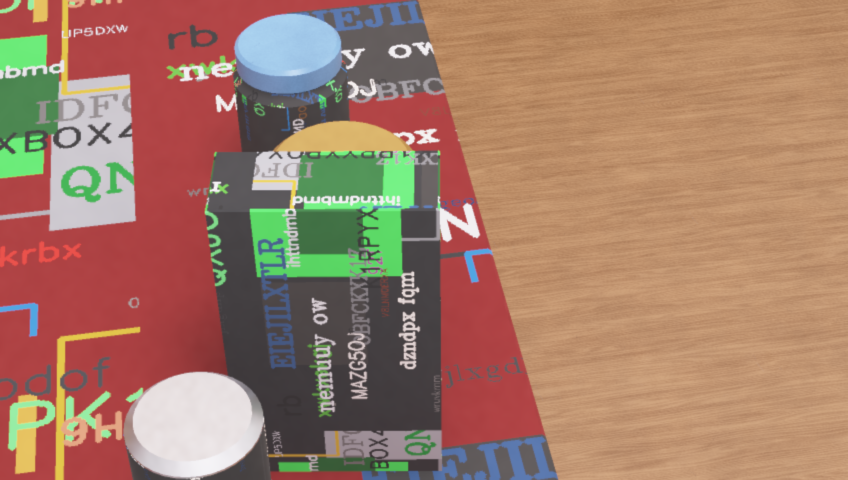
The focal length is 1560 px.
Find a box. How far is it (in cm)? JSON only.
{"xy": [333, 302], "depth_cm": 66.8}
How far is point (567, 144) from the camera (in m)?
2.33
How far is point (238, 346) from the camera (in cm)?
68.7
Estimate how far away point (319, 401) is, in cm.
71.0
